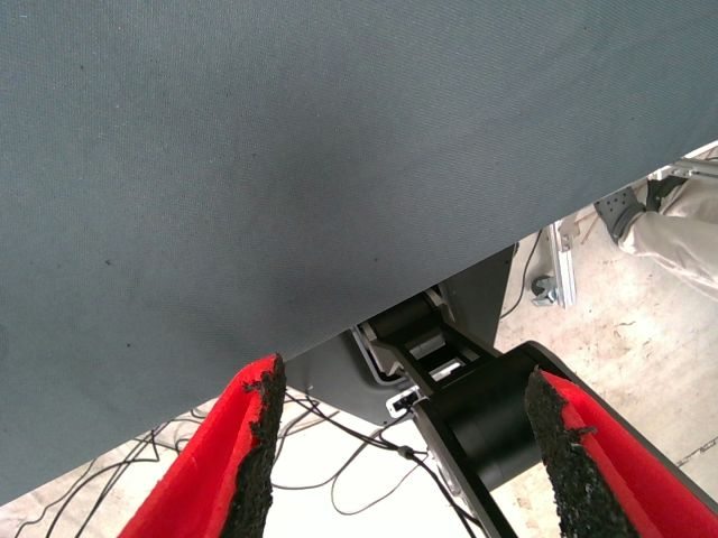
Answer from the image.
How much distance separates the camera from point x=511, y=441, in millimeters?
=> 453
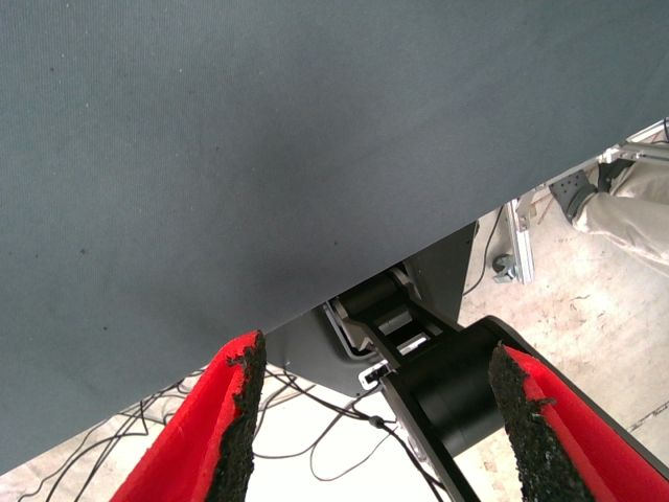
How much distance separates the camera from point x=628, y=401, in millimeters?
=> 1904
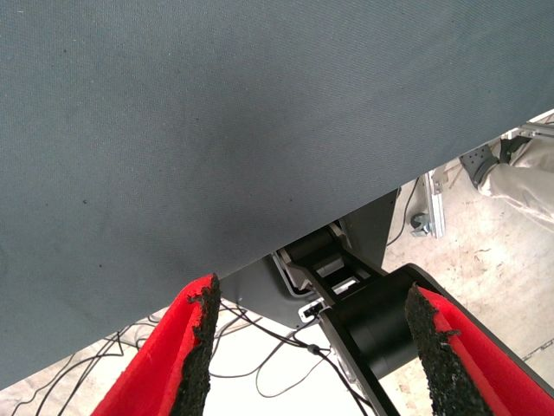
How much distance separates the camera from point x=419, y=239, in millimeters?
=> 1407
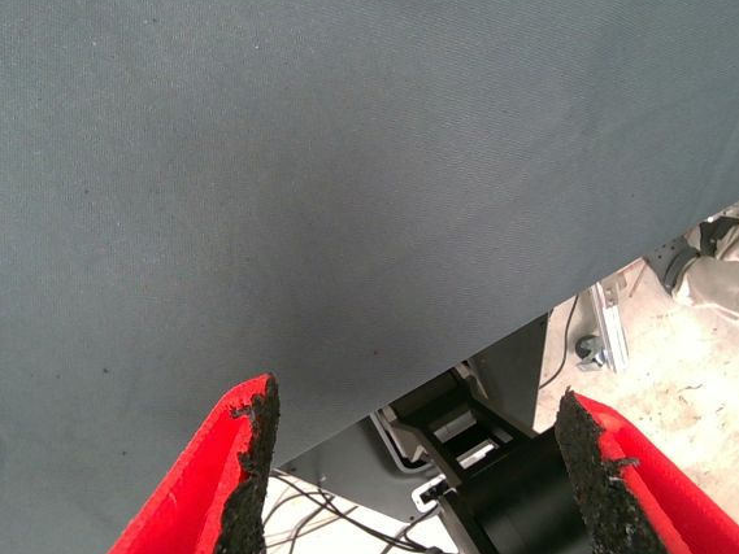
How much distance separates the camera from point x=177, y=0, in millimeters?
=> 173
